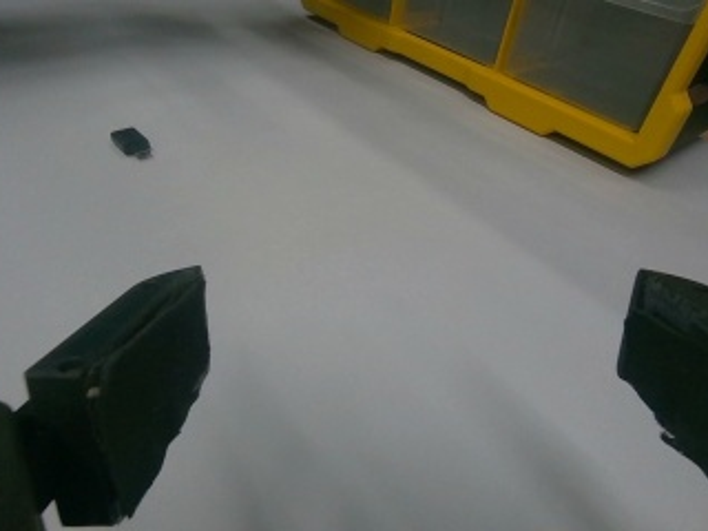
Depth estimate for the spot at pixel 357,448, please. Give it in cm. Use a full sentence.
The image puts the spot at pixel 357,448 at a depth of 15.4 centimeters.
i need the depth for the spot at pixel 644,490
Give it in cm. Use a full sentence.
Measured from the camera, the spot at pixel 644,490 is 15.2 centimeters away.
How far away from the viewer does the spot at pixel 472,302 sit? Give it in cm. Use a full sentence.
From the lens, the spot at pixel 472,302 is about 20.9 centimeters away.
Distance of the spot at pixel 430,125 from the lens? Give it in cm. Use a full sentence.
The camera is separated from the spot at pixel 430,125 by 34.2 centimeters.
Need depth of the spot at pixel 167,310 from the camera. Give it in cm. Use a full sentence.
Measured from the camera, the spot at pixel 167,310 is 7.7 centimeters away.
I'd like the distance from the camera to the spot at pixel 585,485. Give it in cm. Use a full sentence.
The distance from the camera to the spot at pixel 585,485 comes out to 15.1 centimeters.
